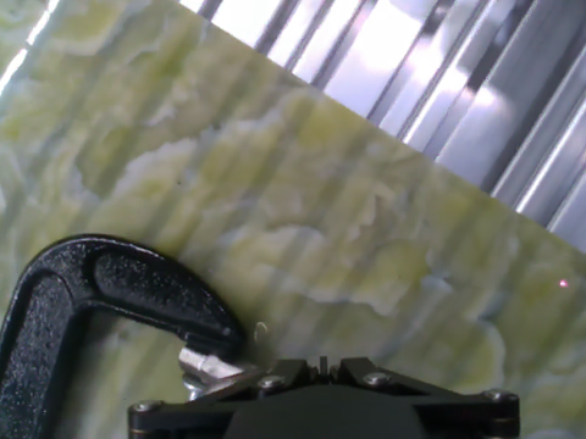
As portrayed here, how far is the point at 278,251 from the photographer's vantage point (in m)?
0.336

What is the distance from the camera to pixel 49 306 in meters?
0.335

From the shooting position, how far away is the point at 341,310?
33.3cm

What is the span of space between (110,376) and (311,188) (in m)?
0.168

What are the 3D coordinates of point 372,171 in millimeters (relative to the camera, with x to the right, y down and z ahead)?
(48, -29, 329)

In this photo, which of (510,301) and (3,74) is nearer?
(510,301)

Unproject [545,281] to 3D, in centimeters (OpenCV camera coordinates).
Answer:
(15.1, 3.7, 32.1)

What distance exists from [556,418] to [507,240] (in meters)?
0.111

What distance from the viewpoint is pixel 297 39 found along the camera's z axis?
332 millimetres

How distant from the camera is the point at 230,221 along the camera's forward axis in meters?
0.338

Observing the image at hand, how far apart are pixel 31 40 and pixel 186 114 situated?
4.06 inches

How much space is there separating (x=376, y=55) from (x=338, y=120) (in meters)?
0.045

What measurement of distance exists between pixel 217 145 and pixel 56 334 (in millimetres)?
145

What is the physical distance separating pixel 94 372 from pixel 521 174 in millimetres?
285

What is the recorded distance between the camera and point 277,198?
33.5 centimetres

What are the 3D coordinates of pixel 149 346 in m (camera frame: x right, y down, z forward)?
(-0.087, 0.077, 0.344)

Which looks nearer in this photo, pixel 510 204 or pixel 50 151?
pixel 510 204

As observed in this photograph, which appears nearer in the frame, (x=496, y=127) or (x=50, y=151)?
(x=496, y=127)

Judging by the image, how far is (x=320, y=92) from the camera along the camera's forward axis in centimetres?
33.1

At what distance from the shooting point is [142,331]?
344 millimetres

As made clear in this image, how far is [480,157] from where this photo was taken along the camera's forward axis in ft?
1.063
